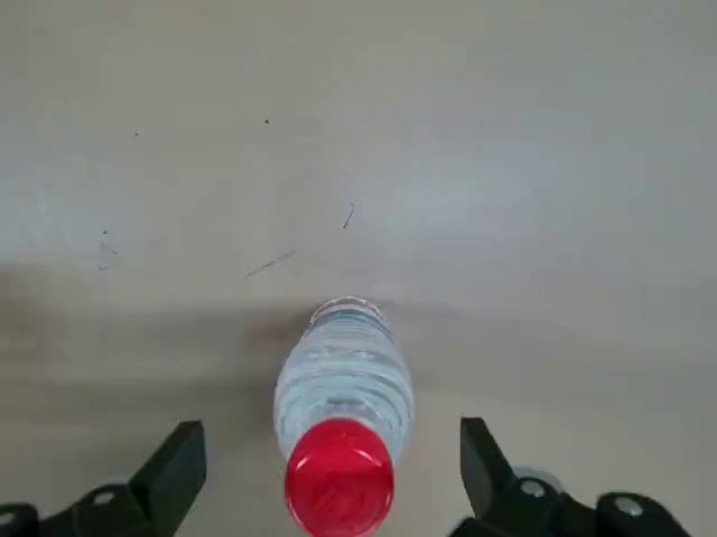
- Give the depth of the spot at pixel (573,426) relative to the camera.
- Its depth is about 33.8 cm.
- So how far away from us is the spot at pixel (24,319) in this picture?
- Somewhere near 33.6 cm.
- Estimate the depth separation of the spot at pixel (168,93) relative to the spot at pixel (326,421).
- Something like 19.0 cm.
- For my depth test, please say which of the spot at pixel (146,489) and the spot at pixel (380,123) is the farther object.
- The more distant is the spot at pixel (380,123).
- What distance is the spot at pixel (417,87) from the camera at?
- Looks like 32.6 cm.
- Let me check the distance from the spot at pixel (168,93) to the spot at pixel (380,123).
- Looks like 16.3 cm.
